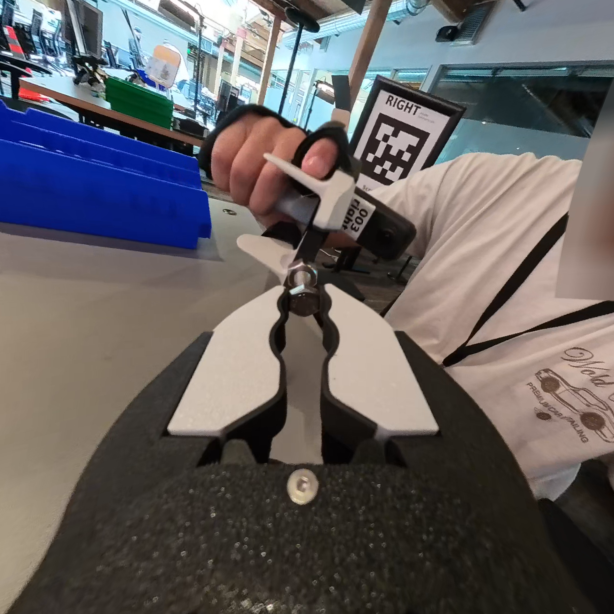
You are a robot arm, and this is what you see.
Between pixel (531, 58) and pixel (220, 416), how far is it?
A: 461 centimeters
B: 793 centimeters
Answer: A
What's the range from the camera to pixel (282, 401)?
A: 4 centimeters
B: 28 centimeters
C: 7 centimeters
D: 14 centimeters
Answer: C
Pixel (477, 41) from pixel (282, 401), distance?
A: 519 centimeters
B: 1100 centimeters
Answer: A
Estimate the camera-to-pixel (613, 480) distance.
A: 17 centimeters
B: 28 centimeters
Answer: B
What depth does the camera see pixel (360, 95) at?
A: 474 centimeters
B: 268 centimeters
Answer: A
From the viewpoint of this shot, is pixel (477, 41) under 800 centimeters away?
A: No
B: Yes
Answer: B
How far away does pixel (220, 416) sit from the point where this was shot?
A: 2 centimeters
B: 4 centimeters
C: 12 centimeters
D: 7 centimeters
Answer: D
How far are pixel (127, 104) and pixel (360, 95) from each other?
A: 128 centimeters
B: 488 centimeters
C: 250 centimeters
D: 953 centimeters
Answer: B
